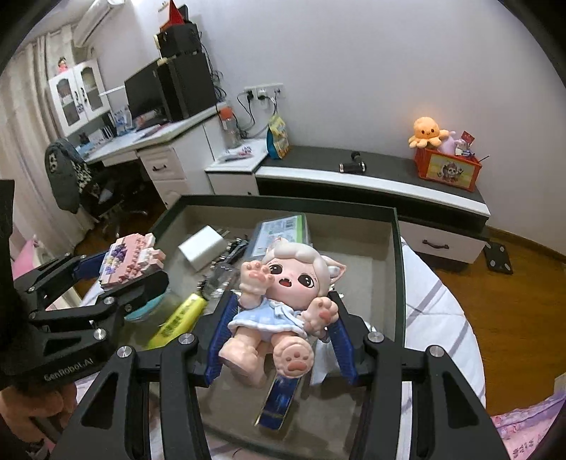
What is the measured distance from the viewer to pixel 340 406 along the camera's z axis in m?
0.138

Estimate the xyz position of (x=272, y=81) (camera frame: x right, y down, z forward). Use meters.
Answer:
(-0.033, -0.895, 0.976)

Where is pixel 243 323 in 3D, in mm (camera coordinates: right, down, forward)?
(-16, 36, 92)

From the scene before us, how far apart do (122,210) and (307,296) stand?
6.580 feet

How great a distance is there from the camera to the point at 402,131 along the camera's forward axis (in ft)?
3.008

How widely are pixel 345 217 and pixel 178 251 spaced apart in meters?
0.227

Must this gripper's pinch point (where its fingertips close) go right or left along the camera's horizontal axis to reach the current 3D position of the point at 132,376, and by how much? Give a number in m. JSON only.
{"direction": "left", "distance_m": 0.052}

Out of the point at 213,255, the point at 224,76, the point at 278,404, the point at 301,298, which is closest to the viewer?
the point at 301,298

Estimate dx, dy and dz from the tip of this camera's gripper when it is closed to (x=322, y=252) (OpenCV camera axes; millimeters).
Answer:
(50, -25, 123)

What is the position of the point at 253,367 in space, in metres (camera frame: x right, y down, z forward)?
(-0.010, 0.051, 0.078)

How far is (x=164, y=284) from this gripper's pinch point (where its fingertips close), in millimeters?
79

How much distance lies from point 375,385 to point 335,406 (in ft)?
0.419

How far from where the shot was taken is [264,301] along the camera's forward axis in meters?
0.103

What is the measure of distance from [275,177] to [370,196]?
0.456 meters

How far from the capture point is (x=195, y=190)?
109.7 cm

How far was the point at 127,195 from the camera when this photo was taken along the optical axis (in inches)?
57.17

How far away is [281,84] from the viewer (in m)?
0.975

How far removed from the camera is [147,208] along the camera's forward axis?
1770mm

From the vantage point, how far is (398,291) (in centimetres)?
15.8

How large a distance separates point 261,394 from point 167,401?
0.141m

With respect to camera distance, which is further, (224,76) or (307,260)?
(224,76)

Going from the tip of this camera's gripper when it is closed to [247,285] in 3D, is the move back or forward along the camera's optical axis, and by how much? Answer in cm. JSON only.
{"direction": "back", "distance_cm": 2.5}

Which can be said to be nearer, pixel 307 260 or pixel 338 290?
pixel 307 260

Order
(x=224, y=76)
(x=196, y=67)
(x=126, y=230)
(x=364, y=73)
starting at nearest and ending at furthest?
(x=364, y=73) → (x=196, y=67) → (x=224, y=76) → (x=126, y=230)

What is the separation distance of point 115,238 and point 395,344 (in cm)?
212.8

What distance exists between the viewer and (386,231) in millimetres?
220

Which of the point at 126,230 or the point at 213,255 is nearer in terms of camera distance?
the point at 213,255
